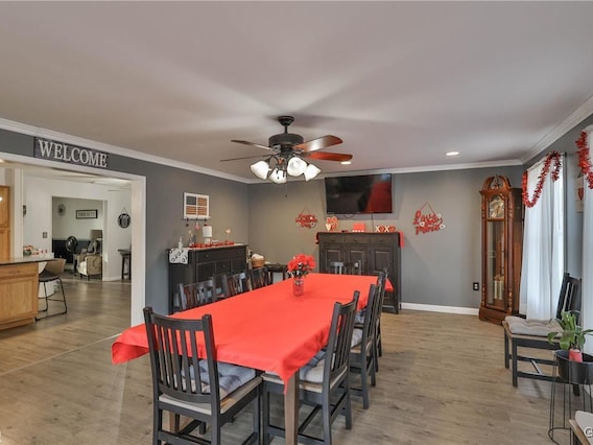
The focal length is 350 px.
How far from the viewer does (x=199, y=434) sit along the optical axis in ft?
7.88

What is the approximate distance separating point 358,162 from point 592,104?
2929 mm

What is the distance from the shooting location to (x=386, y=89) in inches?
99.4

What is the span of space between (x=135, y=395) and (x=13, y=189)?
15.9 feet

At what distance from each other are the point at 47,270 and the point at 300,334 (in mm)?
5413

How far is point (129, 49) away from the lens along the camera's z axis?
192 cm

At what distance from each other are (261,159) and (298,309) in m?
2.71

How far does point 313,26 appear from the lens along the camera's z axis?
1.72m

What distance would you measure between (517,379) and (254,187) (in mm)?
5335

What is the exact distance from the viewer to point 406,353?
3865 mm

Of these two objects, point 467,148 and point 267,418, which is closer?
point 267,418

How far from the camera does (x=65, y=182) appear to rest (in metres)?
7.87

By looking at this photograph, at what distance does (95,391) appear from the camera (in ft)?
9.67

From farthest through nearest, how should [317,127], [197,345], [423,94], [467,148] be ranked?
[467,148] > [317,127] > [423,94] > [197,345]

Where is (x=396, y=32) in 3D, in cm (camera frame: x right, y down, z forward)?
(50, -96, 179)

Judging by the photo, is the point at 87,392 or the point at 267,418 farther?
the point at 87,392

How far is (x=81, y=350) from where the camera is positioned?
3.95 m

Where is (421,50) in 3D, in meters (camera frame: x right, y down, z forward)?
(0.70, -0.96, 1.98)

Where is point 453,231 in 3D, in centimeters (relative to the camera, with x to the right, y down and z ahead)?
(251, 14, 568)

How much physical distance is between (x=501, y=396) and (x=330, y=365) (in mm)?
1793

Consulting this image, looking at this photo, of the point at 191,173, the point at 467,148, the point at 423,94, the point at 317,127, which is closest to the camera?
the point at 423,94

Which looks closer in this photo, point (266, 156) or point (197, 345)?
point (197, 345)

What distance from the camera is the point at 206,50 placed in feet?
6.40
